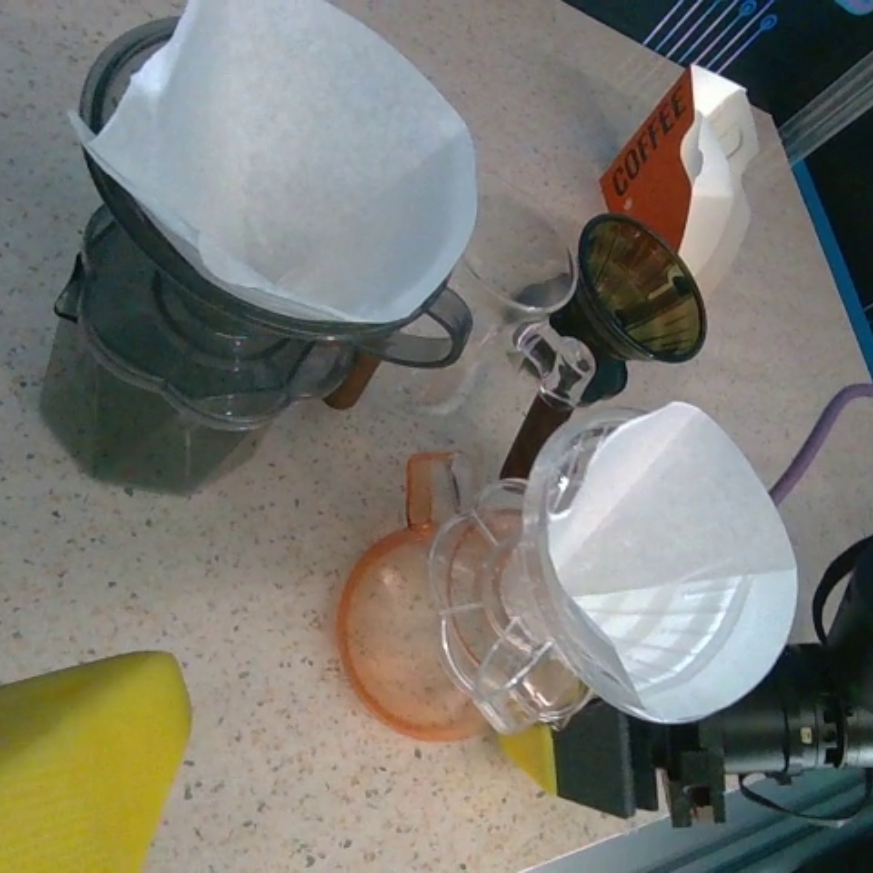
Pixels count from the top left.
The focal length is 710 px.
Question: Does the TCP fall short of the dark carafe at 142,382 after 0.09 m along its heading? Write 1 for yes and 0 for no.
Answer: 1

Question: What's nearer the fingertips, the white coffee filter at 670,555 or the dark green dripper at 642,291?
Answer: The white coffee filter.

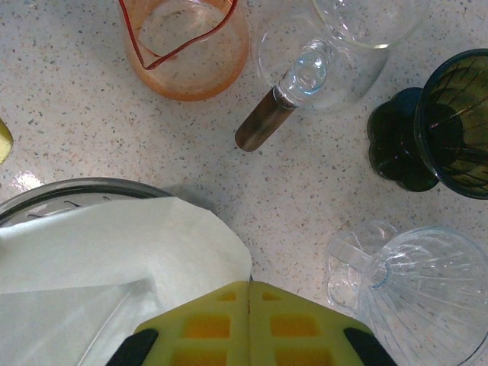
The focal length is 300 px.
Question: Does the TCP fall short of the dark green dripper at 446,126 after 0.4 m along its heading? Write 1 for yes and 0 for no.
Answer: 0

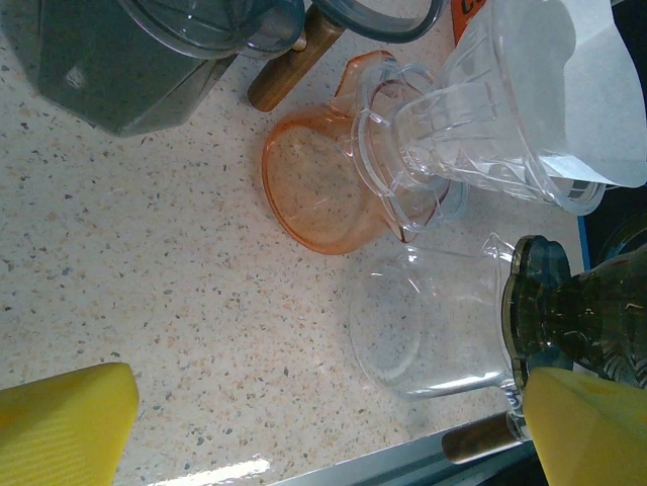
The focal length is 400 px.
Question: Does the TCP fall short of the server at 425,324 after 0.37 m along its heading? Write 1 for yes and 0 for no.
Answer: 0

